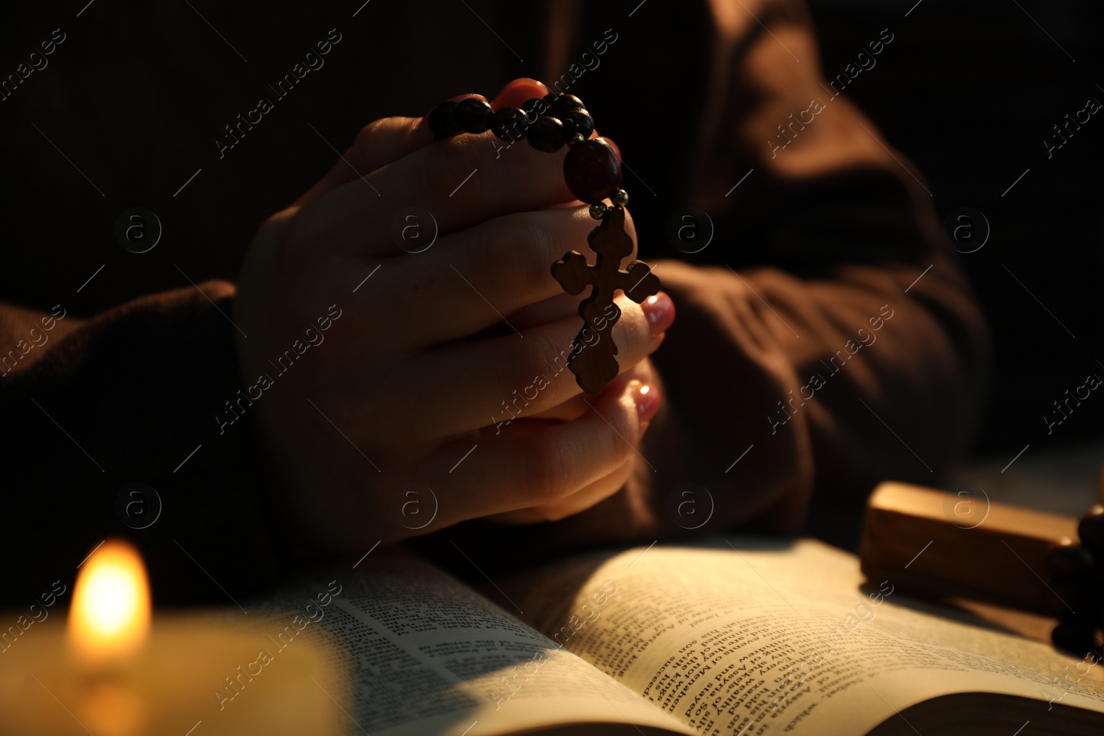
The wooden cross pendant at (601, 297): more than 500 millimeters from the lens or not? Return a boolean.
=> false
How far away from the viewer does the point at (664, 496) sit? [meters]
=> 0.386
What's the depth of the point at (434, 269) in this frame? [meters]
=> 0.281
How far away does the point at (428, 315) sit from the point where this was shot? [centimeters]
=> 28.6
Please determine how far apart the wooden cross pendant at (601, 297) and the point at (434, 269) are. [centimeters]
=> 4.0
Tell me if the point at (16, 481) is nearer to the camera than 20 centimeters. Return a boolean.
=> false
